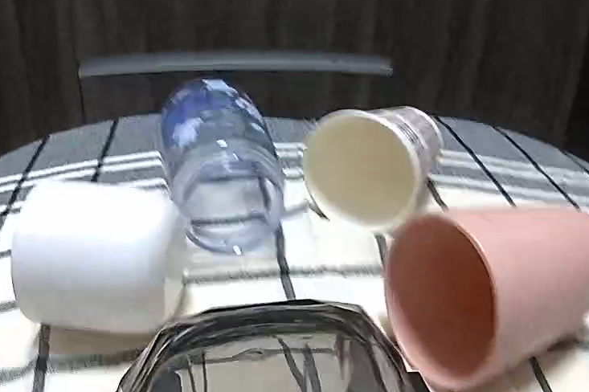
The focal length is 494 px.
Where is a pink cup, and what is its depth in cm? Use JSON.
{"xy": [503, 291], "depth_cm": 15.9}
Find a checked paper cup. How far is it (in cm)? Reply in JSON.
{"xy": [373, 166], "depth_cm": 27.5}
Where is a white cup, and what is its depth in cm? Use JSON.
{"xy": [96, 259], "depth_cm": 18.4}
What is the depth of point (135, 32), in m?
0.805
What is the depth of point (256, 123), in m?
0.278
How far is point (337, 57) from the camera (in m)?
0.849
